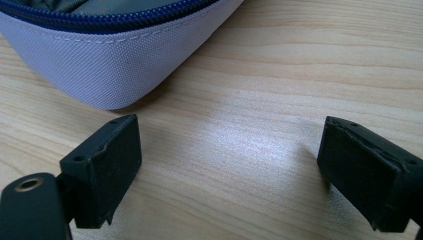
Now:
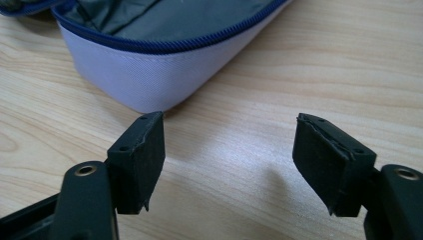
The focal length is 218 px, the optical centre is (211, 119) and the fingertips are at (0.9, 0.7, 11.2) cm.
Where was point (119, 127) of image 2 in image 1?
[76, 126]
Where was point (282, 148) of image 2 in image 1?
[273, 144]
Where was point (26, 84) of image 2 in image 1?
out of view
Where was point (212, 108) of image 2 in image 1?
[189, 99]
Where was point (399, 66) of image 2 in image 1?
[404, 41]
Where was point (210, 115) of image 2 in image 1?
[186, 107]
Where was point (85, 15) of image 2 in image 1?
out of view
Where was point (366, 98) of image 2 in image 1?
[368, 80]
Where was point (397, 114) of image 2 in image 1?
[404, 98]
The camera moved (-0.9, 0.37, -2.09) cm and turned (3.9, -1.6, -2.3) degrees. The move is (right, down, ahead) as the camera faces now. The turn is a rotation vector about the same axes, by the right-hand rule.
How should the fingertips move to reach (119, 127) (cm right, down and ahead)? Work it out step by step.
Match in image 1: (76, 126)
Lens distortion: small
Corrected for the turn = (76, 126) rotated by (-3.9, 1.6, 2.3) degrees = (83, 135)
Shift in x = 83 - 119 = -36 px
Pixels from centre = 83 - 211 = -128 px
Depth = (focal length × move right - pixels from centre × move ahead) / shift = (218 × (-0.9) - (-128) × (-2.09)) / (-36) = (-196.2 - 267.52) / (-36) = -463.72 / (-36) = 12.9 cm
Right of the camera = (x - centre x) × depth / focal length = (119 - 211) × 12.9 / 218 = -5.4 cm
Down from the camera = (y - centre y) × depth / focal length = (127 - 119) × 12.9 / 218 = 0.5 cm
From the fingertips = (right, down, depth) - fingertips = (-5.4, 0.5, 12.9) - (0.9, 0.7, 11.2) = (-6.3, -0.2, 1.7) cm
If I closed now, would that point be between the fingertips? no
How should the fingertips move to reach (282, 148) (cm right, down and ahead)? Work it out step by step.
Match in image 1: (273, 144)
Lens distortion: small
Corrected for the turn = (273, 144) rotated by (-3.9, 1.6, 2.3) degrees = (279, 162)
Shift in y = 162 - 148 = 14 px
Pixels from centre = 162 - 119 = 43 px
Depth = (focal length × move down - pixels from centre × move ahead) / shift = (218 × 0.37 - 43 × (-2.09)) / 14 = (80.66 - (-89.87)) / 14 = 170.53 / 14 = 12.2 cm
Right of the camera = (x - centre x) × depth / focal length = (282 - 211) × 12.2 / 218 = 4.0 cm
Down from the camera = (y - centre y) × depth / focal length = (148 - 119) × 12.2 / 218 = 1.6 cm
From the fingertips = (right, down, depth) - fingertips = (4.0, 1.6, 12.2) - (0.9, 0.7, 11.2) = (3.1, 0.9, 1.0) cm
If I closed now, would that point be between the fingertips? maybe
